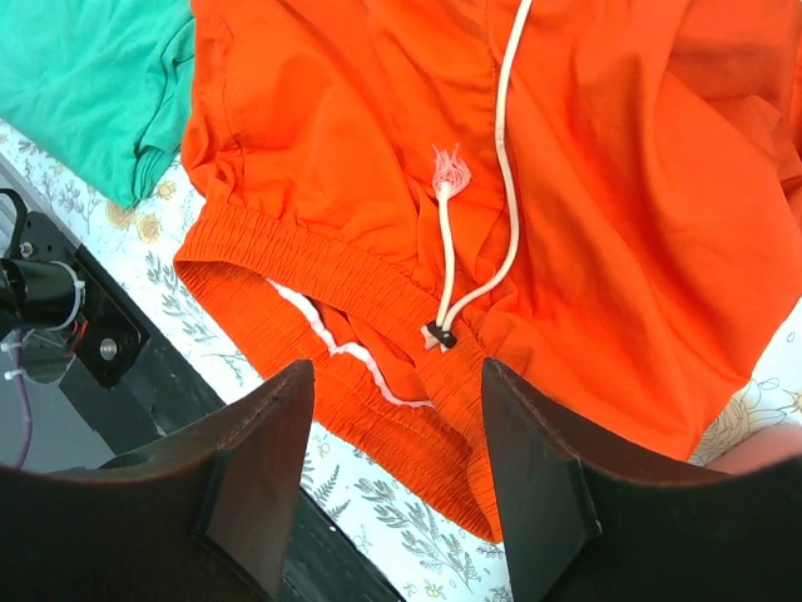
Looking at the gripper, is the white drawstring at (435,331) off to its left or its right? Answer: right
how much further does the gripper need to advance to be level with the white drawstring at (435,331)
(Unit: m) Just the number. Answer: 0.104
